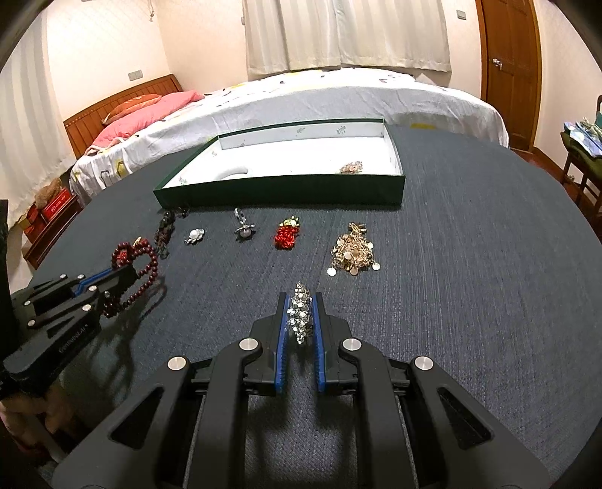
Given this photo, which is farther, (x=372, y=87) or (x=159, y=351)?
(x=372, y=87)

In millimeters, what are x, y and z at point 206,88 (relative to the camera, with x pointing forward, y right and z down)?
(1760, -927, -1505)

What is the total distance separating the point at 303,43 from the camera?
1.318m

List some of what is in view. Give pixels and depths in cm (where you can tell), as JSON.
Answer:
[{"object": "ring", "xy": [243, 224]}, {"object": "red knot charm", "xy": [287, 233], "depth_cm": 20.6}, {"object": "rhinestone ornament", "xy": [300, 314], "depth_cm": 12.7}, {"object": "open green tray", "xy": [286, 190], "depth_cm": 23.9}]

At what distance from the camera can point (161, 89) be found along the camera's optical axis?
1.537 metres

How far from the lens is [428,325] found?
0.429 feet

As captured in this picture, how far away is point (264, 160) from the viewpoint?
1.161ft

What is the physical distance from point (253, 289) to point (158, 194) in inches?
8.93

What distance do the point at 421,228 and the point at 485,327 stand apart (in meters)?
0.109

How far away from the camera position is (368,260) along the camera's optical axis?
0.571 feet

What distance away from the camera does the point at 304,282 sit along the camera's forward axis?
0.577 ft

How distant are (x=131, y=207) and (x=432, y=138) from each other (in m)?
0.612

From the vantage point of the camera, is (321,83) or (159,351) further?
(321,83)

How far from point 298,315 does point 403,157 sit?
29.7 centimetres

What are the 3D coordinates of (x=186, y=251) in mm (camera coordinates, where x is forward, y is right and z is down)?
(227, -123, 9)

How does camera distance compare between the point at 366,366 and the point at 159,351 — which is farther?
the point at 159,351

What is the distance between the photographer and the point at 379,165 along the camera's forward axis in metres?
0.285

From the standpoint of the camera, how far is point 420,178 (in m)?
0.262
